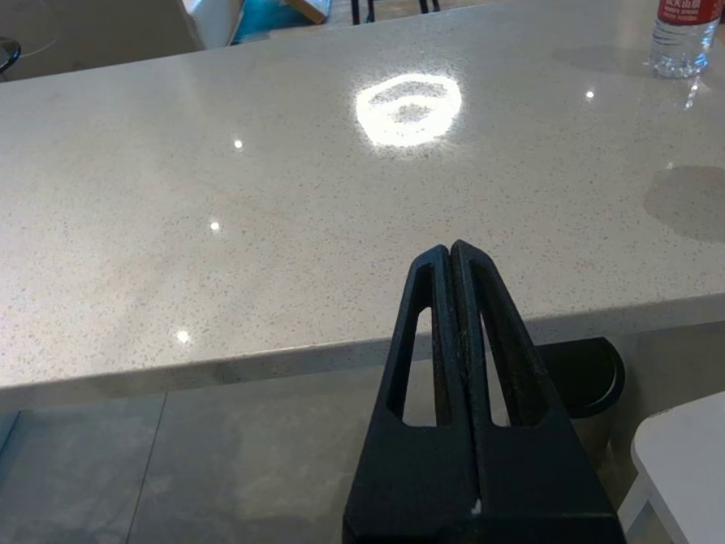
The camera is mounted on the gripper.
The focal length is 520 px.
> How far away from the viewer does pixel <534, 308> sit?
It's 397 millimeters away.
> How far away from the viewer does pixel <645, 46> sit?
It's 624 millimeters away.
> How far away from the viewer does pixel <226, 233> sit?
It's 527 millimeters away.
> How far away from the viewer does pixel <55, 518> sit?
It's 1245 millimeters away.
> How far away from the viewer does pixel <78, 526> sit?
It's 1222 millimeters away.
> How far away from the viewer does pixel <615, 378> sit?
It's 887 millimeters away.
